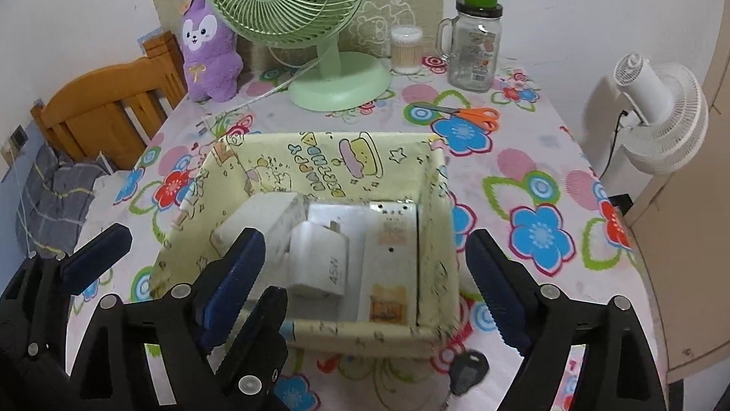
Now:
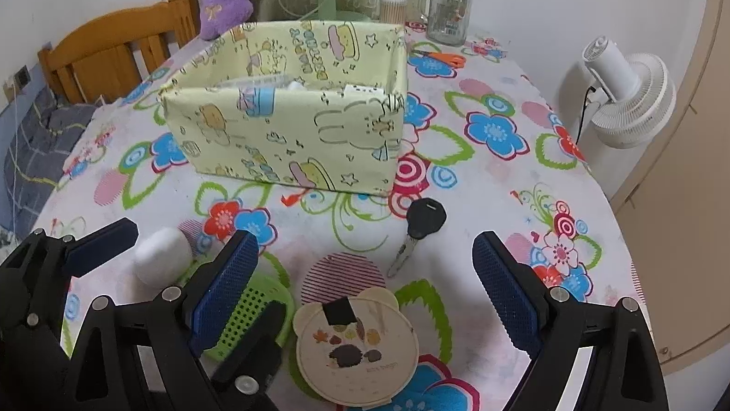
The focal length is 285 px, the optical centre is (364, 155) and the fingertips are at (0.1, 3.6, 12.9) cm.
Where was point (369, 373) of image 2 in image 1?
out of view
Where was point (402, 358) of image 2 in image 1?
out of view
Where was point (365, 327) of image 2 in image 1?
out of view
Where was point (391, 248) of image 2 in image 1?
[434, 406]
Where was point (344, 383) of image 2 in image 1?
out of view
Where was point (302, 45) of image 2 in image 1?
[307, 163]
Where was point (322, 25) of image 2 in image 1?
[330, 139]
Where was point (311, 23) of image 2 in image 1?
[315, 136]
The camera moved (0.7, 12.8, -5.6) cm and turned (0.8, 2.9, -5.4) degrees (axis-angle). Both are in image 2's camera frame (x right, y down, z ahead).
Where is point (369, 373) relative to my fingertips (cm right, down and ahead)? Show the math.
Same point in image 1: out of view, so can't triangulate
Estimated depth ≈ 13.0 cm
Right of the camera ≈ 0.3 cm
Down from the camera ≈ 12.7 cm
Offset = (right, down, depth) − fingertips = (0.3, 12.7, 13.0) − (0.1, 3.6, 12.9) = (0.2, 9.1, 0.1) cm
Would the fingertips close on that exact spot? no
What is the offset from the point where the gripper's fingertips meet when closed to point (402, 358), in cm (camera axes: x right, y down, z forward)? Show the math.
Same point in image 1: out of view, so can't triangulate
Estimated depth ≈ 13.8 cm
Right of the camera ≈ 2.3 cm
Down from the camera ≈ 12.1 cm
Offset = (right, down, depth) − fingertips = (2.3, 12.1, 13.8) − (0.1, 3.6, 12.9) = (2.2, 8.5, 0.9) cm
Would the fingertips close on that exact spot? no
